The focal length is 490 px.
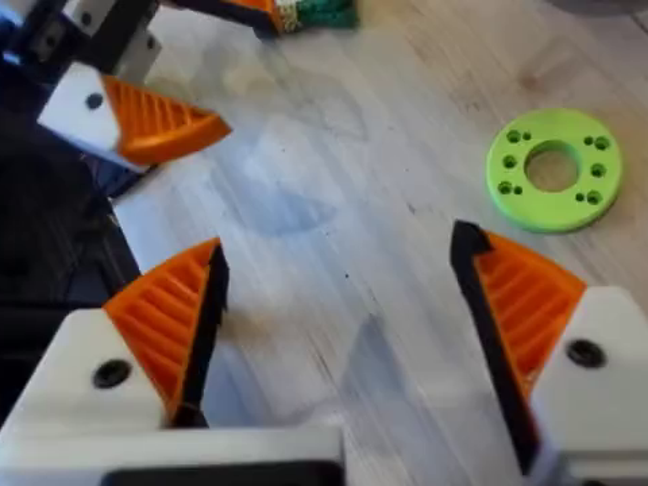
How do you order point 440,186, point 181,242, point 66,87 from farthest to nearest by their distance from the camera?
1. point 181,242
2. point 440,186
3. point 66,87

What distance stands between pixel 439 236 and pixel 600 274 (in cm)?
11.7

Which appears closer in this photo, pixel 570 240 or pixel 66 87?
pixel 66 87

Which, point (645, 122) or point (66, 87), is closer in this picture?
point (66, 87)

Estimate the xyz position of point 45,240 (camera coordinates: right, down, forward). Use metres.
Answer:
(-0.985, -0.008, 1.763)

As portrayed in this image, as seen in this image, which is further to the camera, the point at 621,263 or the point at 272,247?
the point at 272,247

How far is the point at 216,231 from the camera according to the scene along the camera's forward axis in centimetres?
45.6

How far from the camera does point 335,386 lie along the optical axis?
39.1 centimetres

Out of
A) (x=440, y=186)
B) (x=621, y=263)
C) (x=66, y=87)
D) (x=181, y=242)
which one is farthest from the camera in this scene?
(x=181, y=242)

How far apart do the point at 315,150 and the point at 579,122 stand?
0.699 feet

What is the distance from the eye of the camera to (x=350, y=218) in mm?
418

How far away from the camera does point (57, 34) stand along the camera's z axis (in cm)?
27.8

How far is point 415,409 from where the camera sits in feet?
1.212

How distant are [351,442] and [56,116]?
0.297 metres

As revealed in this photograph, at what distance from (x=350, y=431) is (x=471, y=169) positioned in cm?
22.7

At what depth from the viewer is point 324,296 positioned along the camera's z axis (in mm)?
410

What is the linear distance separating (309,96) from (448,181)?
0.154m

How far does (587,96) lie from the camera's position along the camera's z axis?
14.87 inches

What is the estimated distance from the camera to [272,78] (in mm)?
473

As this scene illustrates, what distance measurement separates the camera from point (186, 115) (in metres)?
0.271

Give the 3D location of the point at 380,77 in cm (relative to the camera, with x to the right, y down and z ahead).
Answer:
(5.0, -14.8, 43.7)

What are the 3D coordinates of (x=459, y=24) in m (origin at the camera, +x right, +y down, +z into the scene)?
(0.118, -0.190, 0.424)

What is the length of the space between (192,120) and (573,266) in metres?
0.281
